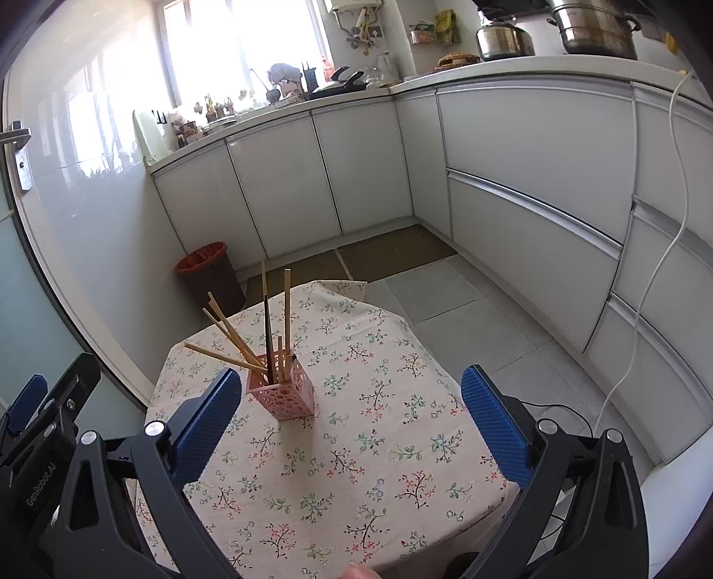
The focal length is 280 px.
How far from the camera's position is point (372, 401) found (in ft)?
1.359

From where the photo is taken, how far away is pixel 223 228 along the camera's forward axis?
1192mm

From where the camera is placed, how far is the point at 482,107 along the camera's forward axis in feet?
1.887

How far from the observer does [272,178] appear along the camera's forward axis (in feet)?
3.712

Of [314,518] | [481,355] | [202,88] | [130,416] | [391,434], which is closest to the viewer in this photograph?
[314,518]

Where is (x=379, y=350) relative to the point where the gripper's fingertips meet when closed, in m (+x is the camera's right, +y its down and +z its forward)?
(0.050, 0.067, 0.369)

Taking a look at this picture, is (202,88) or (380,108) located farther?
(202,88)

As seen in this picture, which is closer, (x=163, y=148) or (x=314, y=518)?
(x=314, y=518)

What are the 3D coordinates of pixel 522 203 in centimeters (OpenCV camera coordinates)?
(46.1, -24.5, 61.0)

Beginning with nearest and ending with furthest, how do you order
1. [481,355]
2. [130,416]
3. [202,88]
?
[130,416]
[481,355]
[202,88]

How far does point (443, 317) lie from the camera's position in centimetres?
88.4

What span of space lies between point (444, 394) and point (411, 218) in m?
1.196

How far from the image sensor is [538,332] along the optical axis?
2.370 feet

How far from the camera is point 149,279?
82.1cm

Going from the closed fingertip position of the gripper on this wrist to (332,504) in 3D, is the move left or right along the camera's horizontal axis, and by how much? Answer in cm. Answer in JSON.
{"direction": "left", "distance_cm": 2.7}

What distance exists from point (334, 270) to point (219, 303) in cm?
54.8

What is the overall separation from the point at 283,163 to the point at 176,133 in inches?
35.11

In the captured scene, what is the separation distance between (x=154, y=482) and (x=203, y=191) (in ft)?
4.302

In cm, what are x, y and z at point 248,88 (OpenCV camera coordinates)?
(-66.8, -133.0, 130.6)

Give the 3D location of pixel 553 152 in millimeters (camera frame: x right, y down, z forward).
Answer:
(450, -319, 428)

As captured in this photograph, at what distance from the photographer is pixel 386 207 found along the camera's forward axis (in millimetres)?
1357

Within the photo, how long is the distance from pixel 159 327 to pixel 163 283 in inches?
8.19

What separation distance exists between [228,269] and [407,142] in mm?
996

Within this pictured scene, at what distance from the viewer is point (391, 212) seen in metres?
1.381

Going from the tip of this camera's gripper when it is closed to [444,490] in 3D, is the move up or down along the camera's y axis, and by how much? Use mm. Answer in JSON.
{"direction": "down", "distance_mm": 215}

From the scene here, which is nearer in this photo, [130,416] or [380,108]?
[130,416]

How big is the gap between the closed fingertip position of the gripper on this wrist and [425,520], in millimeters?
285
